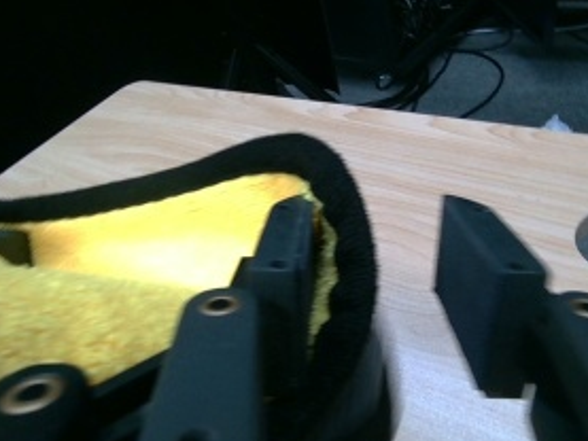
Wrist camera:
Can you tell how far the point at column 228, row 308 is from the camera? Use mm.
Approximately 70 mm.

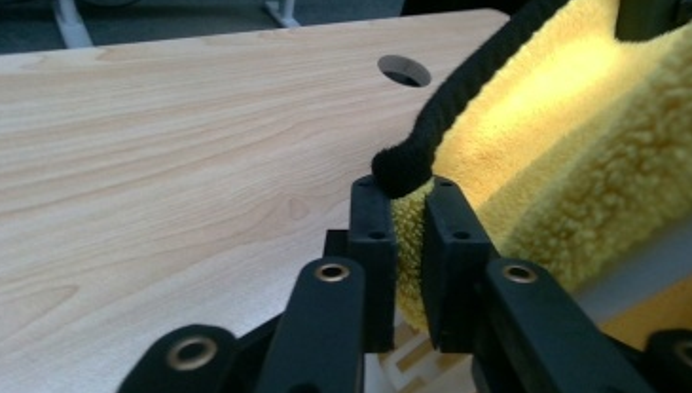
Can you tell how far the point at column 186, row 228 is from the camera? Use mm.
Approximately 204 mm.

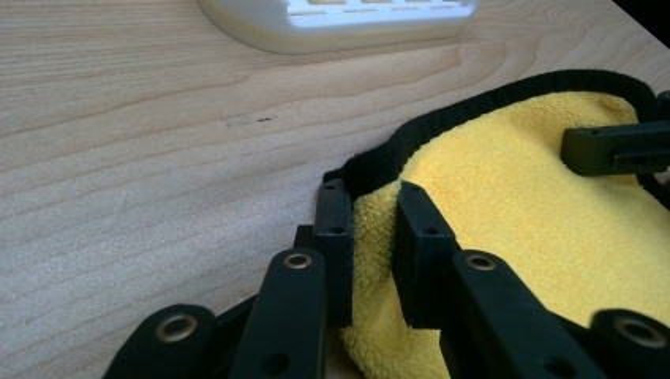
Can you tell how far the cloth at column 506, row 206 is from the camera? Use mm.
Approximately 127 mm.

